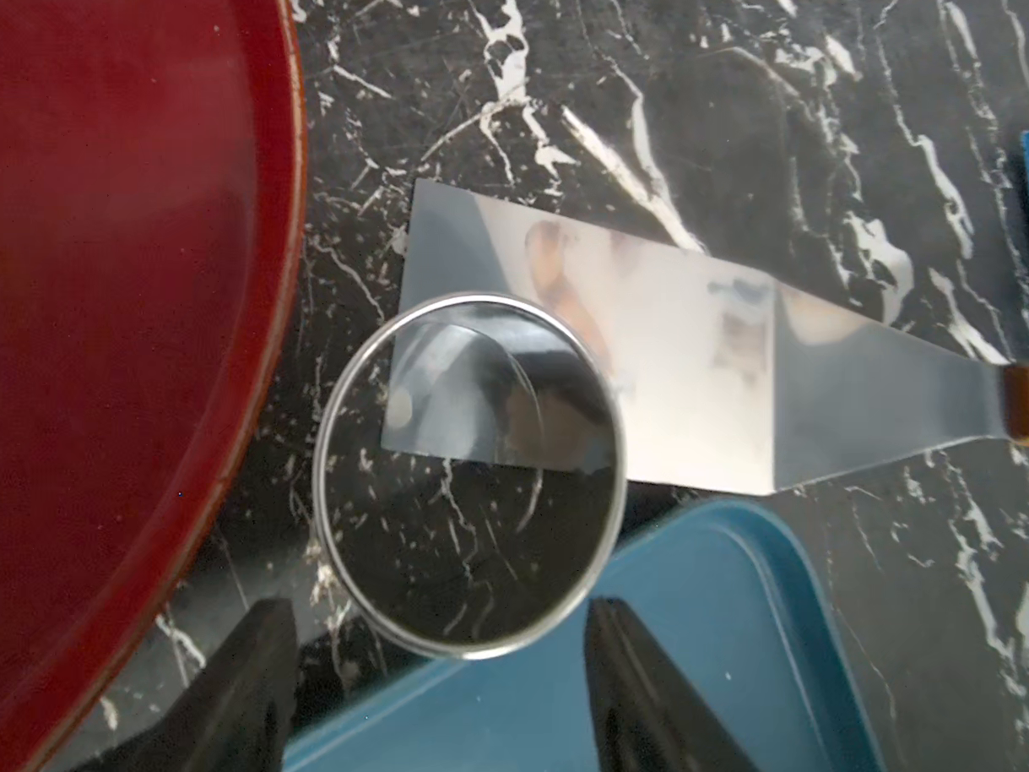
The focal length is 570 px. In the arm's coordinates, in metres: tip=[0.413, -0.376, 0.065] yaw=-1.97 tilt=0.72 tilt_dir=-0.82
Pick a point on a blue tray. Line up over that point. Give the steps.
Blue tray: at (465, 745)
Going straight down, the gripper lands at: (375, 557)
Error right in the image ≈ 0.024 m
Error up in the image ≈ -0.043 m
Image right, in the arm's axes = (cos(yaw), sin(yaw)) = (cos(-1.97), sin(-1.97)) = (-0.389, -0.921)
Image up, in the arm's axes = (-sin(yaw), cos(yaw)) = (0.921, -0.389)
Move = error right × image right + error up × image up = 0.024 × (-0.389, -0.921) + (-0.043) × (0.921, -0.389) = (-0.049, -0.005) m
Target = tip + move = (0.413, -0.376) + (-0.049, -0.005) = (0.364, -0.381) m
Distance to move = √((-0.049)² + (-0.005)²) = 0.049 m
Lined up to begin with (within 0.02 m)? 0.049 ≥ 0.02, so no
